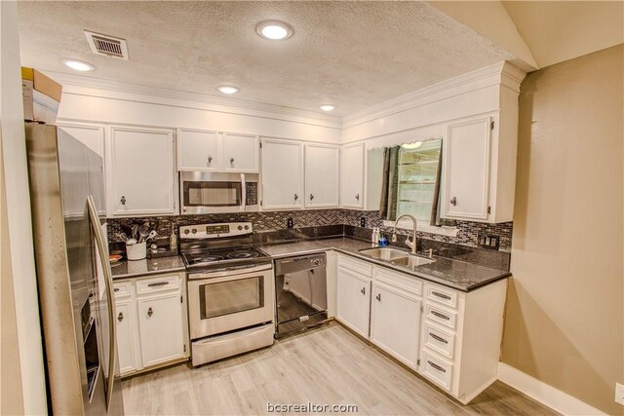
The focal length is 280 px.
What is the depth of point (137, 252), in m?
2.592
